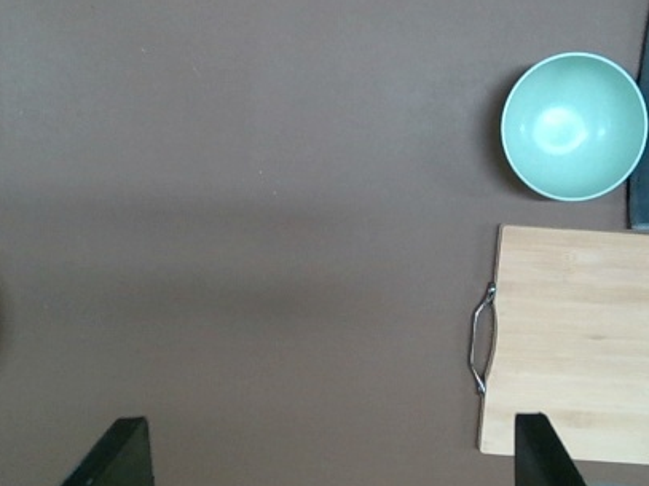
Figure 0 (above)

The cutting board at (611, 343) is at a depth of 605 mm.
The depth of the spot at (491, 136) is 590 mm.
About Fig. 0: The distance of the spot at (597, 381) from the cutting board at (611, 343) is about 42 mm.
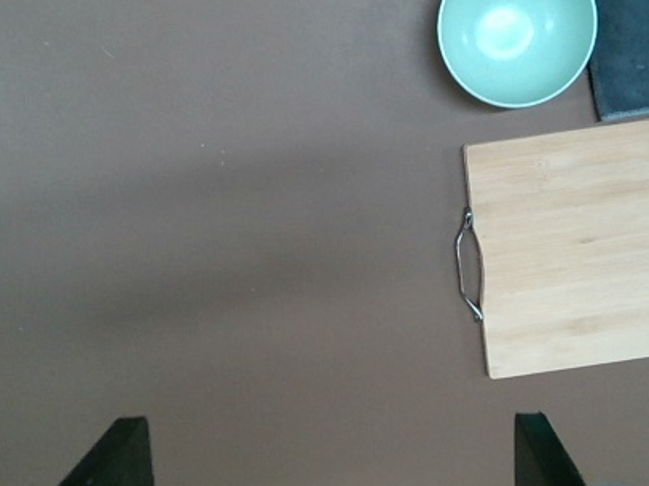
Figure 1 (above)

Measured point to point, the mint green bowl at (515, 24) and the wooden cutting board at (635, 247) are 242 mm apart.
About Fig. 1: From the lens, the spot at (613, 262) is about 577 mm away.
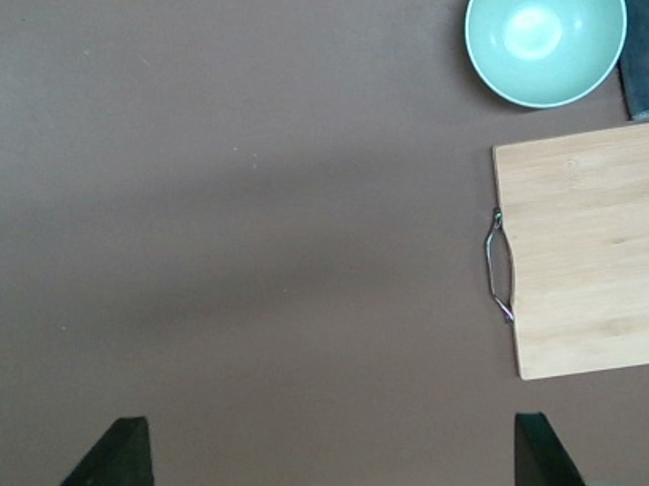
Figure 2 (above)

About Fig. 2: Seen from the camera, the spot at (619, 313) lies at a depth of 583 mm.
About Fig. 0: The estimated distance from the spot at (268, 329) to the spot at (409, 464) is 203 mm.
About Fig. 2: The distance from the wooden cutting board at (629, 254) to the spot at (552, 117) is 151 mm.
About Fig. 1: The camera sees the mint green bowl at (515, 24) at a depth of 524 mm.
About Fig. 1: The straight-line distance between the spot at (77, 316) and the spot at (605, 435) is 548 mm.
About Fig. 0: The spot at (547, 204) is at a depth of 597 mm.
